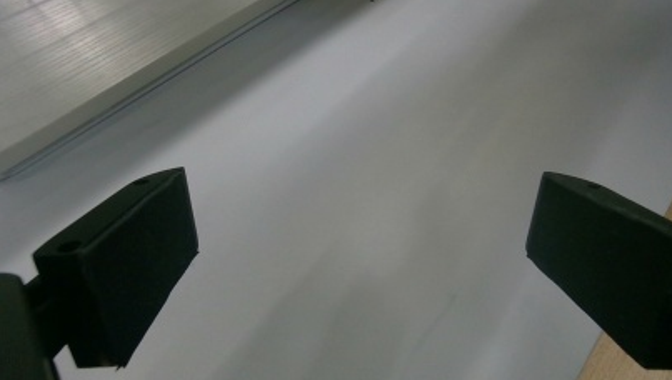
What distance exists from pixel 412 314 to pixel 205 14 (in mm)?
212

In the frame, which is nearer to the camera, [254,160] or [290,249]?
[290,249]

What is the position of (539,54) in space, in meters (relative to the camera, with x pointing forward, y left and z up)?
(0.212, -0.120, 0.080)

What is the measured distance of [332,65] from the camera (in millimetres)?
214

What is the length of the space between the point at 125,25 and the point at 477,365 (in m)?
0.262

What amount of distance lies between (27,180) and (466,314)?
210mm

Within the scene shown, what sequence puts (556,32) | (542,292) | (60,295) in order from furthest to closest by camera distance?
(556,32) → (542,292) → (60,295)

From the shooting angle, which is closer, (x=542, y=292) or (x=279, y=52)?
(x=542, y=292)

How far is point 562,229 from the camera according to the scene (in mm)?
82

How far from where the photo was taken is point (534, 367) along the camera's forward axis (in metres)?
0.120

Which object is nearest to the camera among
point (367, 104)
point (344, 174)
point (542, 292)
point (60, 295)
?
point (60, 295)

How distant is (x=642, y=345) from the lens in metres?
0.065

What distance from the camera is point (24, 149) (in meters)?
0.174

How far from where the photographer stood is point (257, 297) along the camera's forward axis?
13.8 centimetres

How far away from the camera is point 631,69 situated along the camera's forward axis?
20.2 centimetres

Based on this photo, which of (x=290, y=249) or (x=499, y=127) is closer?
(x=290, y=249)

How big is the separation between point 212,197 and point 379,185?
3.02 inches

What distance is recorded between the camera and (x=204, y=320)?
134 millimetres

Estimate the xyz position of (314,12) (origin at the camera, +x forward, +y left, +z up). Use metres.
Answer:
(0.246, 0.015, 0.121)

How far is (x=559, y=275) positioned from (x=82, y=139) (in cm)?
22.0

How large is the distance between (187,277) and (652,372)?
173 mm

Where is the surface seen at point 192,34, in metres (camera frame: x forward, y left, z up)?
(0.213, 0.085, 0.093)

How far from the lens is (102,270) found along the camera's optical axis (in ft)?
0.209
